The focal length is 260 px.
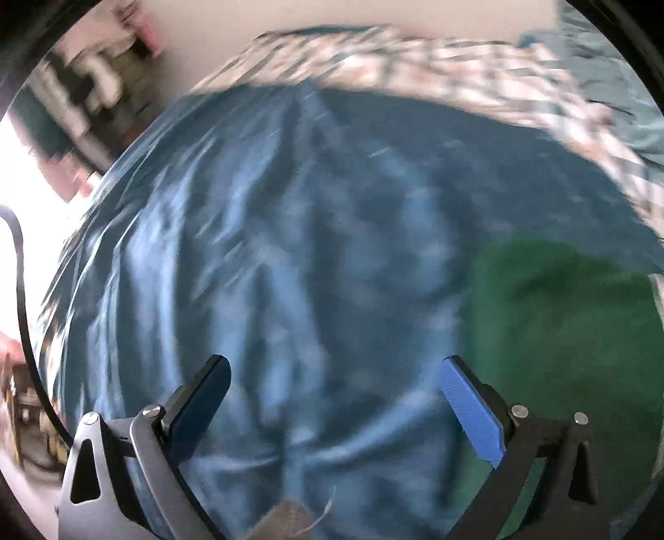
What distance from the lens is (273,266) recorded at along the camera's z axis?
24.8 centimetres

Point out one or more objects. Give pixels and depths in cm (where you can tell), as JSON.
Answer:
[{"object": "garment", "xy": [560, 332]}, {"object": "black cable", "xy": [23, 313]}, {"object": "blue sheet", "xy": [270, 249], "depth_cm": 25.7}]

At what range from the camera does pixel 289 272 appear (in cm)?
24.3

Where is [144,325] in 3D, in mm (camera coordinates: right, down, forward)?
(-226, 54, 241)

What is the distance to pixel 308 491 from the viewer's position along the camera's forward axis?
15.9cm

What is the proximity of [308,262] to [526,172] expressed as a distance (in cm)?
32.6

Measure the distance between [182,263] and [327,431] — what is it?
241 mm

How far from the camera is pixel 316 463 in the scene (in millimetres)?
170

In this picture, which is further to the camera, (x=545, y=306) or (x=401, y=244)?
(x=401, y=244)

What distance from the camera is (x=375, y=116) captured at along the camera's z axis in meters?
0.34

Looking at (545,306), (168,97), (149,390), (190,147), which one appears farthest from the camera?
(168,97)

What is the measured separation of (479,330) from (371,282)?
0.11 m

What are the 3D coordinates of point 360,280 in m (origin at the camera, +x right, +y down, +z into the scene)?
(0.024, 0.000, 0.231)

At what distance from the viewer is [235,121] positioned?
0.39 meters

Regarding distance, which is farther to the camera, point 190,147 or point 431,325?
point 190,147

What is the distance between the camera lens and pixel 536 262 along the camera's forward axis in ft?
0.60

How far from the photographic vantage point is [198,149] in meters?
0.37

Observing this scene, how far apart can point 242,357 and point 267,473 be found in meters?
0.11
